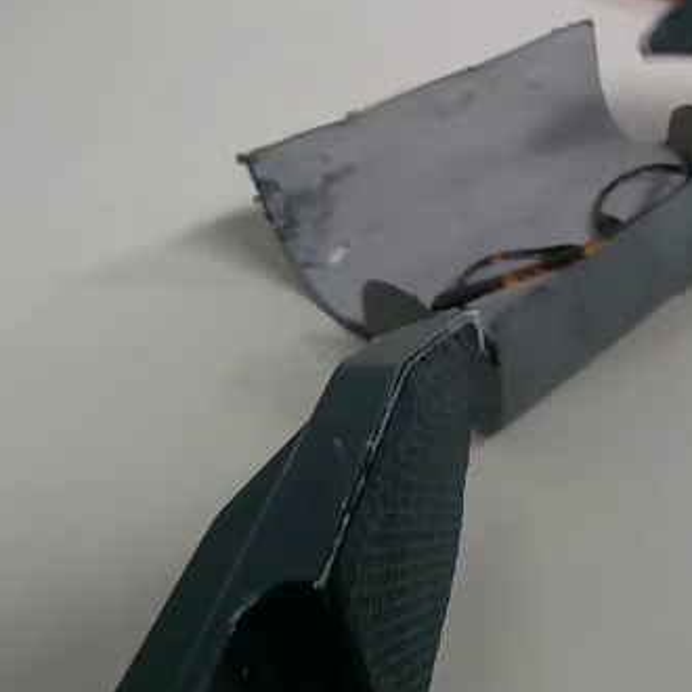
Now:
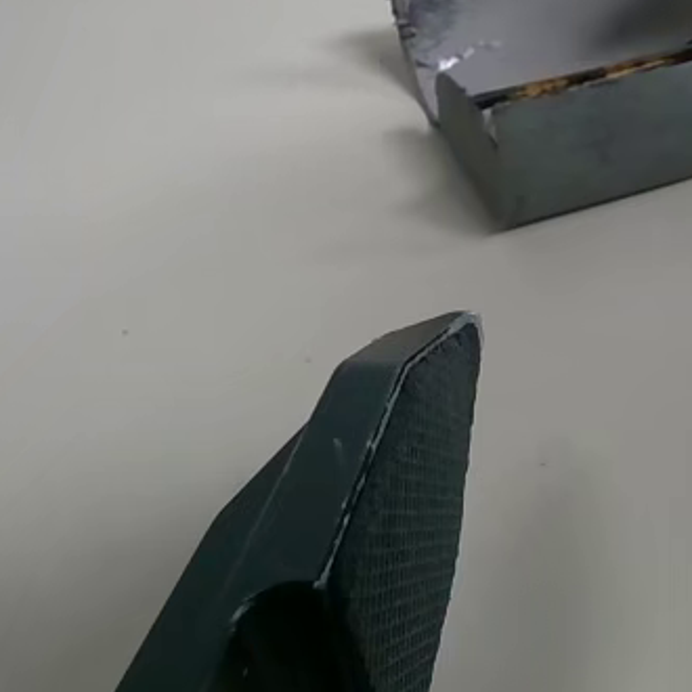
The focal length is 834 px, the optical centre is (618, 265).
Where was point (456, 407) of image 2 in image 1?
on the gripper
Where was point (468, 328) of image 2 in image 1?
on the gripper
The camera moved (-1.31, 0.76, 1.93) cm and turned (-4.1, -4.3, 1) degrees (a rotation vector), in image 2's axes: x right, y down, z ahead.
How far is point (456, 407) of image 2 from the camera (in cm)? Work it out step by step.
Same point in image 1: it moves with the camera, so can't triangulate
Depth by eye ≈ 9.3 cm
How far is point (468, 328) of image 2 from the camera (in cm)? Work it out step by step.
Same point in image 1: it moves with the camera, so can't triangulate
Depth by eye ≈ 10.2 cm
